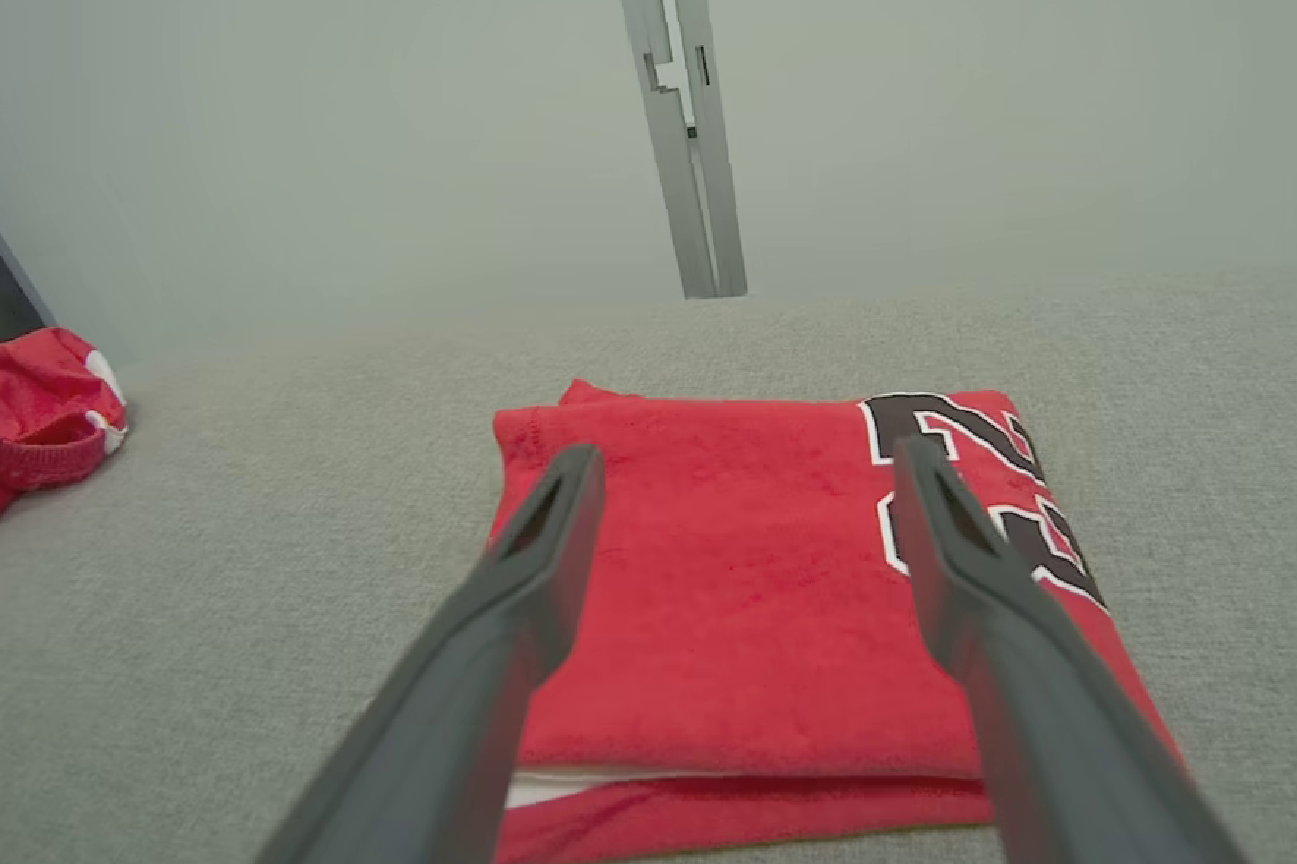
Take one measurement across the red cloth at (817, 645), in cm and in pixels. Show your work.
Physical span ≈ 13.8 cm
Edge pixels: (793, 403), (836, 834)
Span in pixels = √((836 − 793)² + (834 − 403)²) = 433 px
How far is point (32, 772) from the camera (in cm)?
25.2
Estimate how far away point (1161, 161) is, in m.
0.688
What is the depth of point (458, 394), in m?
0.425
